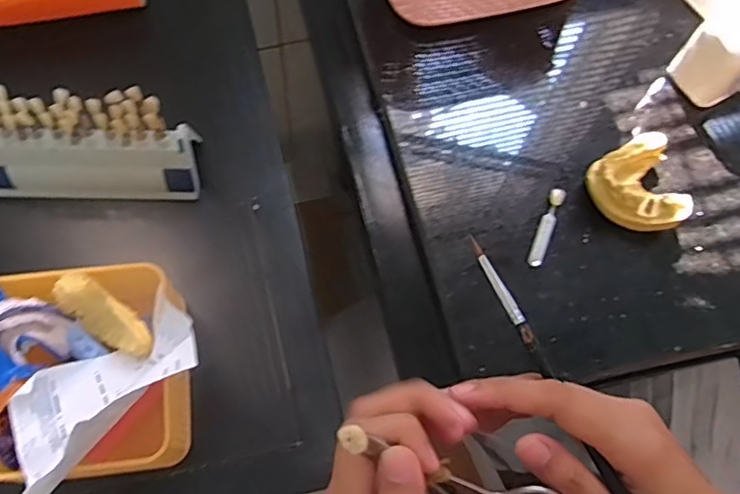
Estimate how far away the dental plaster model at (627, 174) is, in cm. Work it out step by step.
Edges: (633, 137), (671, 228)
Physical span ~ 6.4 cm
Span in the image = sqrt((671 - 633)**2 + (228 - 137)**2) = 99 px
Focal length ~ 580 px
Depth = focal length * physical span / span in the image = 580 * 6.4 / 99 = 37.5 cm
